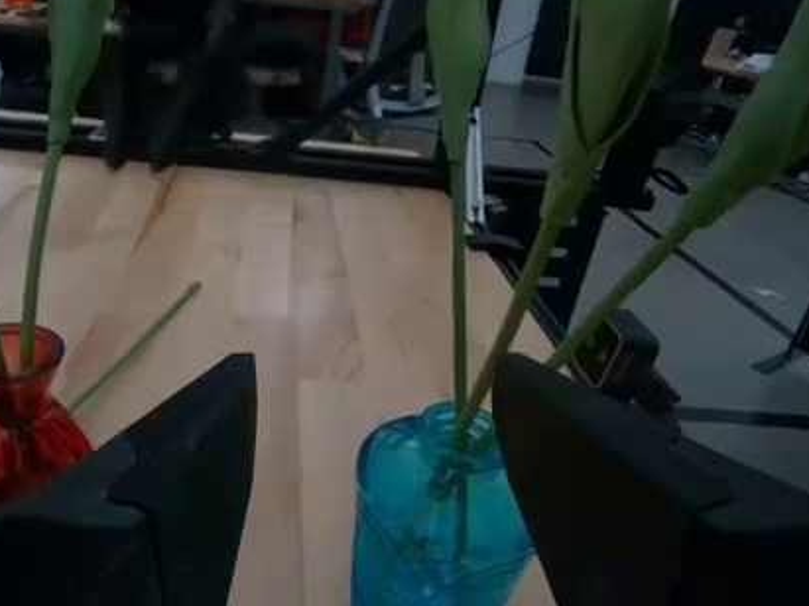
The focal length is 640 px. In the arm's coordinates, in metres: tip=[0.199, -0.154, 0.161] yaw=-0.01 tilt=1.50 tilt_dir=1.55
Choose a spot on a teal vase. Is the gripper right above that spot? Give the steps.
Teal vase: pixel (428, 504)
Going straight down, the gripper lands: below the picture
Error right in the picture ≈ 0.041 m
Error up in the picture ≈ 0.068 m
Picture right, in the arm's axes = (cos(yaw), sin(yaw)) = (cos(-0.01), sin(-0.01)) = (1.000, -0.010)
Picture up, in the arm's axes = (-sin(yaw), cos(yaw)) = (0.010, 1.000)
Move = error right × picture right + error up × picture up = 0.041 × (1.000, -0.010) + 0.068 × (0.010, 1.000) = (0.042, 0.068) m
Goal = tip + move = (0.199, -0.154) + (0.042, 0.068) = (0.241, -0.086) m
Length of the move = √(0.042² + 0.068²) = 0.080 m
Lined up (within 0.02 m)? 0.080 ≥ 0.02, so no
